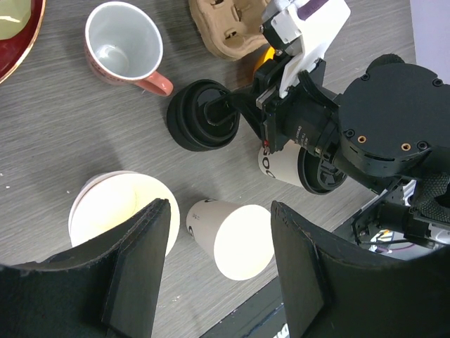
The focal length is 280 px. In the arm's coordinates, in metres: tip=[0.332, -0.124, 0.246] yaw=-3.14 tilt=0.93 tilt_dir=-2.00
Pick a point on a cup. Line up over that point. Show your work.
Cup: at (122, 38)
Where the gripper would land: (159, 184)
Gap right in the picture ≈ -0.013 m
Gap up in the picture ≈ 0.153 m
Picture right, in the arm's axes = (cos(yaw), sin(yaw)) = (cos(-3.14), sin(-3.14)) = (-1.000, -0.002)
Picture up, in the arm's axes = (-sin(yaw), cos(yaw)) = (0.002, -1.000)
Move = gap right · picture right + gap up · picture up = -0.013 · (-1.000, -0.002) + 0.153 · (0.002, -1.000) = (0.013, -0.153) m
New position = tip + move = (0.332, -0.124) + (0.013, -0.153) = (0.345, -0.277) m
Length of the move = √(0.013² + (-0.153)²) = 0.154 m
Lined up before moving (within 0.02 m)? 0.154 ≥ 0.02, so no
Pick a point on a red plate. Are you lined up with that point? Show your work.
Red plate: at (15, 48)
Where the gripper would land: (159, 184)
Gap right in the picture ≈ -0.111 m
Gap up in the picture ≈ 0.129 m
Picture right, in the arm's axes = (cos(yaw), sin(yaw)) = (cos(-3.14), sin(-3.14)) = (-1.000, -0.002)
Picture up, in the arm's axes = (-sin(yaw), cos(yaw)) = (0.002, -1.000)
Move = gap right · picture right + gap up · picture up = -0.111 · (-1.000, -0.002) + 0.129 · (0.002, -1.000) = (0.111, -0.129) m
New position = tip + move = (0.332, -0.124) + (0.111, -0.129) = (0.443, -0.253) m
Length of the move = √(0.111² + (-0.129)²) = 0.170 m
Lined up (within 0.02 m)? 0.170 ≥ 0.02, so no
